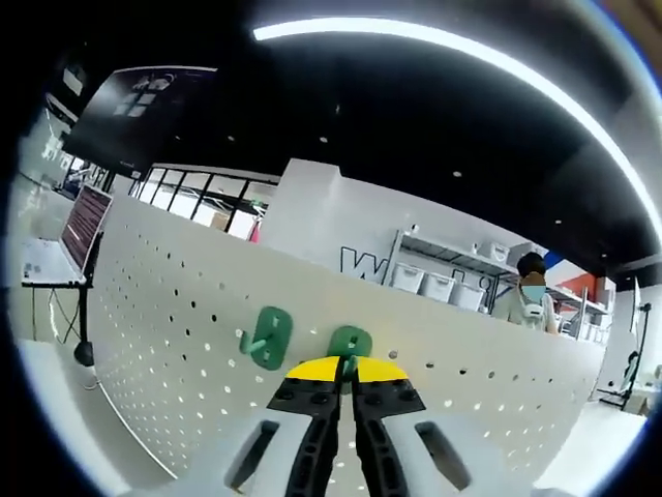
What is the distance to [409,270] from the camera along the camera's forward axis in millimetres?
1968

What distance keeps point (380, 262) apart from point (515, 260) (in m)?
1.721

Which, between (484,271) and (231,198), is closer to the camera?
(484,271)

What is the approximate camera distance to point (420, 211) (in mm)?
2699

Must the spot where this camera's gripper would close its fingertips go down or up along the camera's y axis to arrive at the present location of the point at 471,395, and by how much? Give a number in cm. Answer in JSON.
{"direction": "down", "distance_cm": 4.0}

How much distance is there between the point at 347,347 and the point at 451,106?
2131 mm

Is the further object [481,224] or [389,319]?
[481,224]

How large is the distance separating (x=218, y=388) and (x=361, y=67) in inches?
86.07

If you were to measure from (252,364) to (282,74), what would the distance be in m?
2.514

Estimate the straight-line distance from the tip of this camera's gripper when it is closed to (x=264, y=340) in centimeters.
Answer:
6.3

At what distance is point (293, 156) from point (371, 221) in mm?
1527

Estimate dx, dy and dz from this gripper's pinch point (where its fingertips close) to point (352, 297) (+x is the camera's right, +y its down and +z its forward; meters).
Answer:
(-0.006, -0.030, 0.002)

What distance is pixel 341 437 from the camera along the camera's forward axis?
0.367 feet

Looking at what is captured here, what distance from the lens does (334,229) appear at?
2756 mm

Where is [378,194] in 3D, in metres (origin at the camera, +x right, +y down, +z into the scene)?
(0.451, -0.802, 2.811)

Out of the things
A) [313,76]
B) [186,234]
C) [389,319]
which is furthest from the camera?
[313,76]

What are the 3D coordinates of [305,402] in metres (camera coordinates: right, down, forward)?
(-0.013, 0.051, 0.062)

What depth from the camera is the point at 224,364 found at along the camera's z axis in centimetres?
13.0

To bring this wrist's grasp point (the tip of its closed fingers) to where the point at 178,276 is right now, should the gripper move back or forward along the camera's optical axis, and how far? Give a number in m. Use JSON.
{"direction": "forward", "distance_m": 0.020}

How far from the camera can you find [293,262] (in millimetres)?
138

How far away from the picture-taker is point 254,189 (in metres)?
3.588

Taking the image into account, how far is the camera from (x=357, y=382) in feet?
0.263

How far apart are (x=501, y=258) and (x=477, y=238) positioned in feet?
1.843

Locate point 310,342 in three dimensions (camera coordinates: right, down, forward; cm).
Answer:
(-2.1, 5.4, 12.7)

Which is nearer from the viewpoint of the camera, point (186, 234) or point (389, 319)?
point (389, 319)

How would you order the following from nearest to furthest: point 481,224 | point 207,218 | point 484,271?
point 484,271 → point 481,224 → point 207,218

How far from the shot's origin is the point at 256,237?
2.460m
